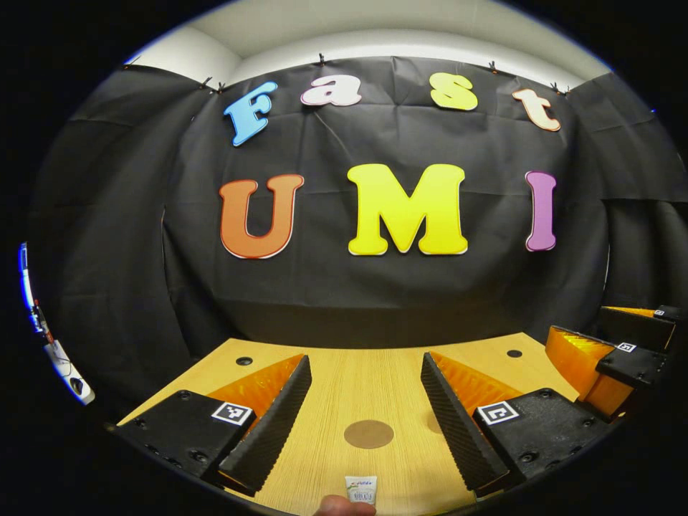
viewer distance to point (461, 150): 56.4 cm.
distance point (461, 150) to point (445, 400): 72.9 cm.
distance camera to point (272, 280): 63.6 cm.
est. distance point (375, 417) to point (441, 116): 94.7 cm.
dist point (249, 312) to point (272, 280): 14.9 cm.
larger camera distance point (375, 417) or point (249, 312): Point (249, 312).
